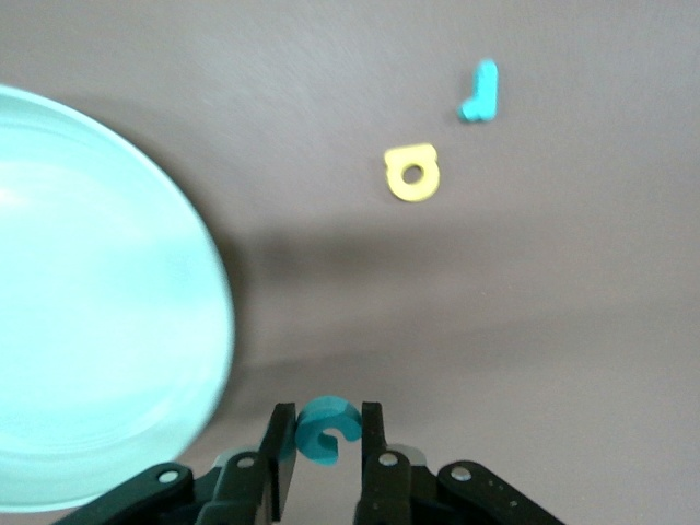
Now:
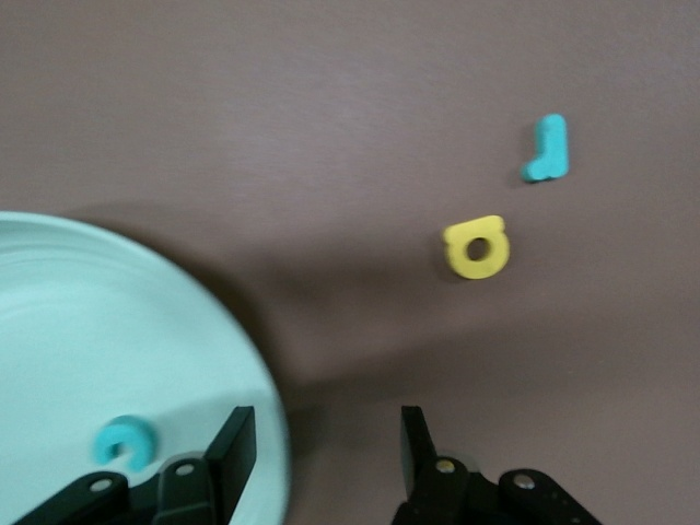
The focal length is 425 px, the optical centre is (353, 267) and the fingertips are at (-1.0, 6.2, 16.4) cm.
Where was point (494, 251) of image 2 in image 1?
[426, 178]
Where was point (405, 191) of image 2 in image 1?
[355, 116]
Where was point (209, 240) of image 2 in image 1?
[182, 142]
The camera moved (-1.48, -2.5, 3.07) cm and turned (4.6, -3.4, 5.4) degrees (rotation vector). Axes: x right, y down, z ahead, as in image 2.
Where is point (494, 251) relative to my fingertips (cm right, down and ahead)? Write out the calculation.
In image 1: (426, 178)
Lens distortion: small
Without the rotation = (426, 178) rotated by (-4.6, 3.4, -5.4) degrees = (444, 205)
Disparity in x = 444 - 494 = -50 px
Pixels from centre = 444 - 353 = 91 px
Depth = (focal length * move right - pixels from centre * move ahead) / disparity = (425 * (-1.48) - 91 * 3.07) / (-50) = (-629 - 279.37) / (-50) = -908.37 / (-50) = 18.2 cm
Right of the camera = (x - centre x) * depth / focal length = (494 - 353) * 18.2 / 425 = 6.0 cm
Down from the camera = (y - centre y) * depth / focal length = (251 - 267) * 18.2 / 425 = -0.7 cm
From the fingertips = (right, down, depth) - fingertips = (6.0, -0.7, 18.2) - (-1.0, 6.2, 16.4) = (7.0, -6.9, 1.8) cm
Between the fingers? no
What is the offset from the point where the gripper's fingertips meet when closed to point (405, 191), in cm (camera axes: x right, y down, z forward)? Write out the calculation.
In image 1: (355, 116)
Lens distortion: small
Without the rotation = (355, 116) rotated by (-4.6, 3.4, -5.4) degrees = (368, 153)
Disparity in y = 153 - 191 = -38 px
Pixels from centre = 153 - 267 = -114 px
Depth = (focal length * move down - pixels from centre * move ahead) / disparity = (425 * (-2.5) - (-114) * 3.07) / (-38) = (-1062.5 - (-349.98)) / (-38) = -712.52 / (-38) = 18.8 cm
Right of the camera = (x - centre x) * depth / focal length = (405 - 353) * 18.8 / 425 = 2.3 cm
Down from the camera = (y - centre y) * depth / focal length = (191 - 267) * 18.8 / 425 = -3.4 cm
From the fingertips = (right, down, depth) - fingertips = (2.3, -3.4, 18.8) - (-1.0, 6.2, 16.4) = (3.3, -9.6, 2.4) cm
Between the fingers? no
